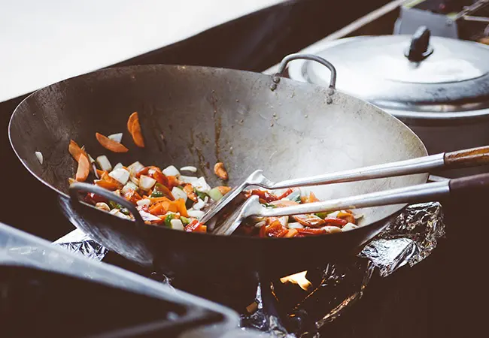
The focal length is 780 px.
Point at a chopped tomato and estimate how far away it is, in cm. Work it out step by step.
Location: (311, 231)
Edges: (297, 230), (325, 231)
Size in the image = sqrt((325 - 297)**2 + (231 - 230)**2) = 28 px
Real size ~ 2.6 cm
Distance = focal length * real size / size in the image = 780 * 2.6 / 28 = 72.4 cm
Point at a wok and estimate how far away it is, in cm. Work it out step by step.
Location: (208, 139)
Edges: (12, 136), (427, 175)
Size in the image = sqrt((427 - 12)**2 + (175 - 136)**2) = 417 px
Real size ~ 42.5 cm
Distance = focal length * real size / size in the image = 780 * 42.5 / 417 = 79.5 cm
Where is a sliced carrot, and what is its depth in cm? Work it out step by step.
Location: (135, 129)
Edges: (132, 113), (140, 147)
Size in the image = sqrt((140 - 132)**2 + (147 - 113)**2) = 35 px
Real size ~ 3.7 cm
Distance = focal length * real size / size in the image = 780 * 3.7 / 35 = 82.5 cm
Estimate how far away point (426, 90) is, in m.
0.852
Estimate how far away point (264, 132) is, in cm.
84.4
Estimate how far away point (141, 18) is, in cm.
94.6
